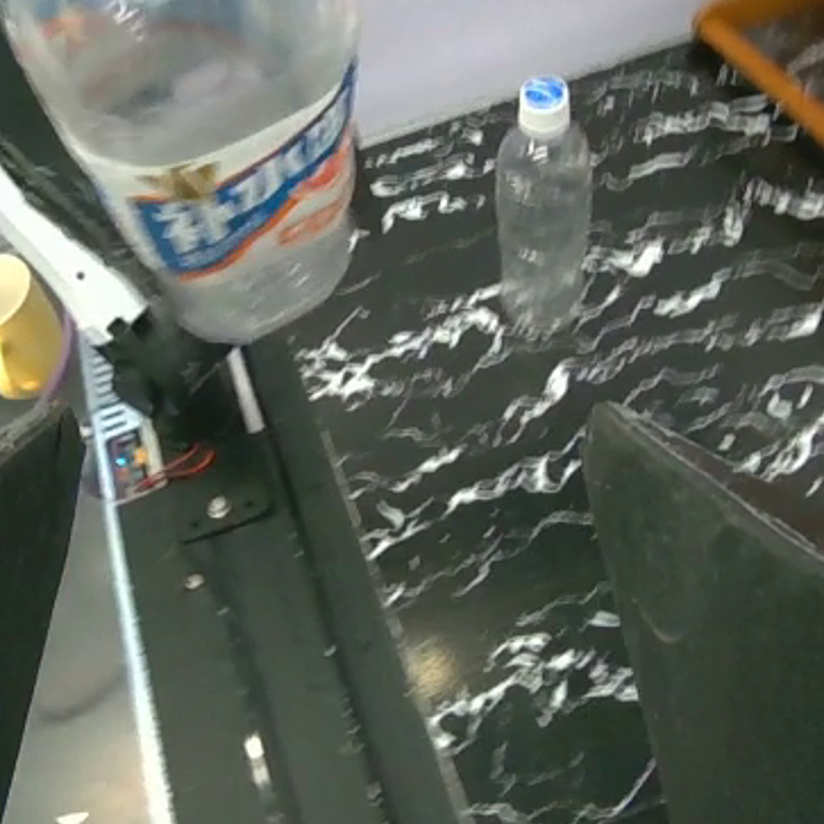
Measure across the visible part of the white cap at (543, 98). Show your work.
Actual size ≈ 3.8 cm
Endpoints: (543, 76), (543, 137)
Size in the image = 137 − 76 = 61 px
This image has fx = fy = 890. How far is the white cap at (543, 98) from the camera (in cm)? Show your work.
Distance = focal length × actual size / size in the image = 890 × 3.8 / 61 = 55.4 cm
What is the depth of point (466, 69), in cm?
91.4
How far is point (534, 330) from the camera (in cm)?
69.6
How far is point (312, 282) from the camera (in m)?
0.240
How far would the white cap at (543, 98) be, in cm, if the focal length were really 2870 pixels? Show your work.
Distance = focal length × actual size / size in the image = 2870 × 3.8 / 61 = 178.8 cm
